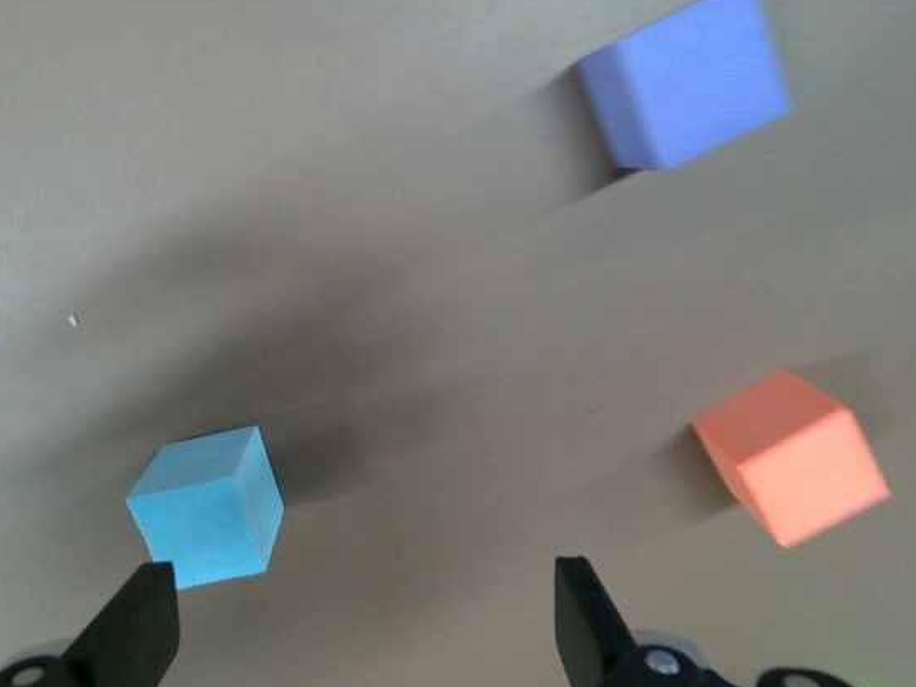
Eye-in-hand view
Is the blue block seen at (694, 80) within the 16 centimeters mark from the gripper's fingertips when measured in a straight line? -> no
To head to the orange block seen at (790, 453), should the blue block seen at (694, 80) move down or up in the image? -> down
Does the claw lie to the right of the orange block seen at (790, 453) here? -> no
